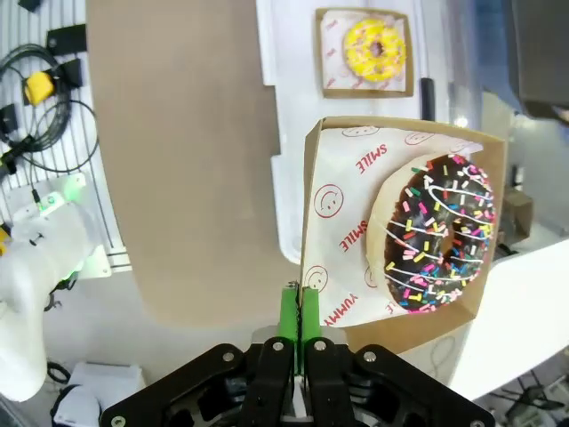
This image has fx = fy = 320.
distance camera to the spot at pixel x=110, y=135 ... 420 mm.
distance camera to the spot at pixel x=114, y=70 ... 385 mm.
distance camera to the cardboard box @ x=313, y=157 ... 146 mm.
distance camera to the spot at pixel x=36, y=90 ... 455 mm.
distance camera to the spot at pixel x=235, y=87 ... 425 mm.
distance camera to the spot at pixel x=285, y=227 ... 494 mm.
